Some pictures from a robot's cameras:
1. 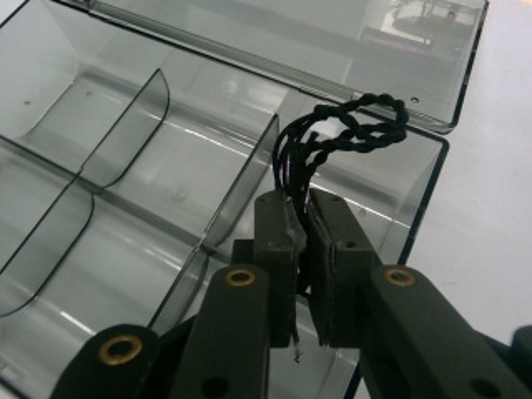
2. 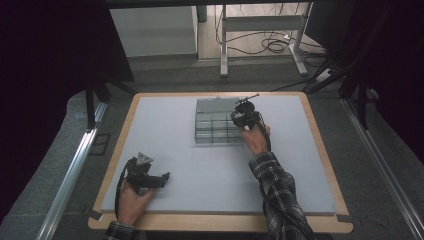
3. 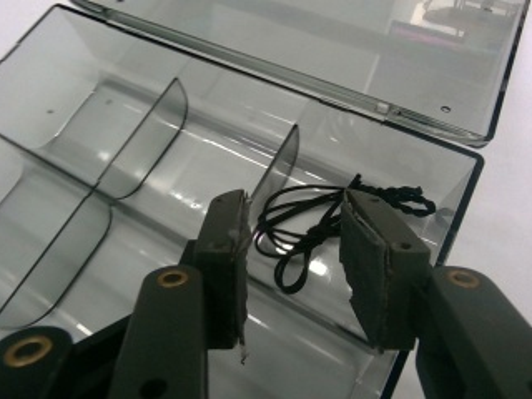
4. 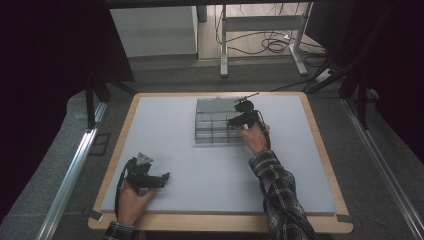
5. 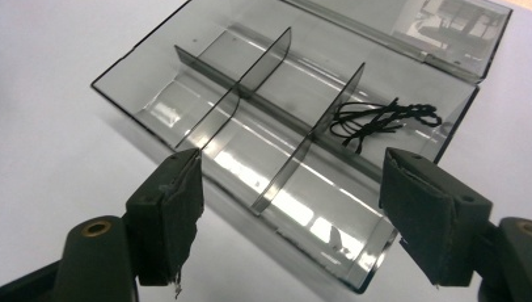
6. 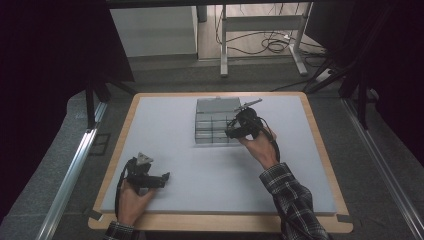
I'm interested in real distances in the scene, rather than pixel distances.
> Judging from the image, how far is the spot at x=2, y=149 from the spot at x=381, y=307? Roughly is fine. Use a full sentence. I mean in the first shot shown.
The spot at x=2, y=149 and the spot at x=381, y=307 sit about 0.19 m from each other.
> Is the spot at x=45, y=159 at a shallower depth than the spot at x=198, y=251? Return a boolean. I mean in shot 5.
False
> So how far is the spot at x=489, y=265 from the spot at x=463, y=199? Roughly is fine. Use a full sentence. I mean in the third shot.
Between the spot at x=489, y=265 and the spot at x=463, y=199, the distance is 0.05 m.
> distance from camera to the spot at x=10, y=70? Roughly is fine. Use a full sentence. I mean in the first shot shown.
The image puts the spot at x=10, y=70 at a depth of 0.17 m.
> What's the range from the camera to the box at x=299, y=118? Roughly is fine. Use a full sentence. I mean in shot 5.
From where the picture was taken, the box at x=299, y=118 is about 0.18 m away.
